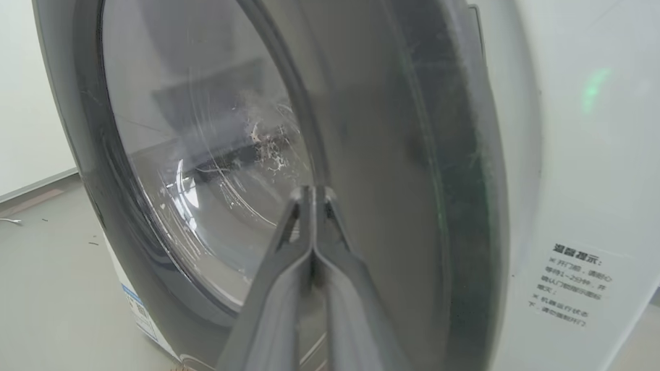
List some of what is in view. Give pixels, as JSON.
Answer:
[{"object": "door", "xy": [415, 121]}]

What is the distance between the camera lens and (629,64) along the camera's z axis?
5.20 inches

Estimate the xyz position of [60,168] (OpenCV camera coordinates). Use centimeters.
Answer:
(-78.3, -4.6, 95.8)

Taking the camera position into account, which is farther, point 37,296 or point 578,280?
point 37,296

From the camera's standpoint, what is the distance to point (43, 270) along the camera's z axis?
70.4 cm

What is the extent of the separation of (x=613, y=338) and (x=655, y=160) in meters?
0.09

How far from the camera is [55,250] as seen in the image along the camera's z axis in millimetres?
757

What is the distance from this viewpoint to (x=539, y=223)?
172mm

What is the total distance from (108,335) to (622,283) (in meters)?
0.71

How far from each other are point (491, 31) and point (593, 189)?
79mm

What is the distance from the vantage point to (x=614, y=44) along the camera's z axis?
0.13 m

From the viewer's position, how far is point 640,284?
6.34 inches

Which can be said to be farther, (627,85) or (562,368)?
(562,368)

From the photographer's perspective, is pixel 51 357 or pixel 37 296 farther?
pixel 37 296

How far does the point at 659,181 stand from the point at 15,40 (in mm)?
1124

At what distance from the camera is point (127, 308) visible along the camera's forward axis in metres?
0.65

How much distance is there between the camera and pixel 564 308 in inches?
7.18

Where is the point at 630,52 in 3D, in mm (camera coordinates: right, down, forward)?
(108, -48, 130)
